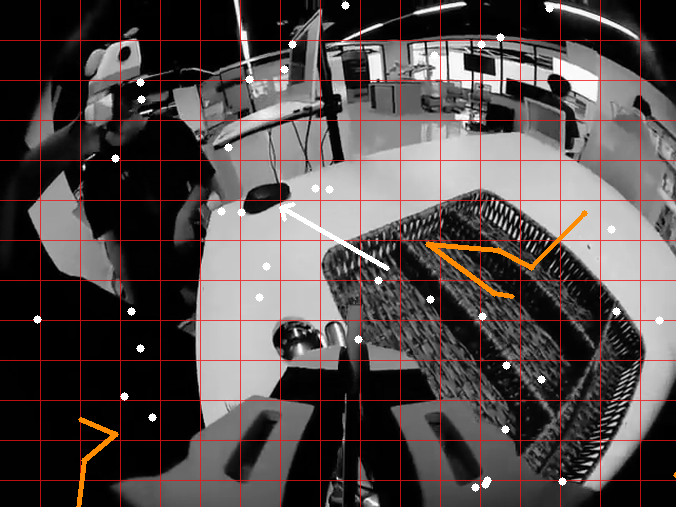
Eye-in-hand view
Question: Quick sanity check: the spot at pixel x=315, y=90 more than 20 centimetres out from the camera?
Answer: yes

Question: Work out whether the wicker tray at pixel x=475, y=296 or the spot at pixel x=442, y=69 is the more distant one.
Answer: the spot at pixel x=442, y=69

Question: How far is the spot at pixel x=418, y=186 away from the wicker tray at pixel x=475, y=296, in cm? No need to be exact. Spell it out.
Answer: twenty-five centimetres

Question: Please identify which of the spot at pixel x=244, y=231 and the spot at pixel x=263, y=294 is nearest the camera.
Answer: the spot at pixel x=263, y=294

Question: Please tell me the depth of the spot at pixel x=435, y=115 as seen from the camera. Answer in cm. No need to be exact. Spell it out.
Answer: four hundred twenty centimetres

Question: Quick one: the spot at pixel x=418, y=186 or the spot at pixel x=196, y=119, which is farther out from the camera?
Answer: the spot at pixel x=196, y=119

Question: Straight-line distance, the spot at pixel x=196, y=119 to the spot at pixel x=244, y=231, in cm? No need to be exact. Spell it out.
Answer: six hundred three centimetres

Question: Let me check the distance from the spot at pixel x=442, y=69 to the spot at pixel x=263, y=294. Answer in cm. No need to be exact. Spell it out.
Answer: six hundred twenty-four centimetres

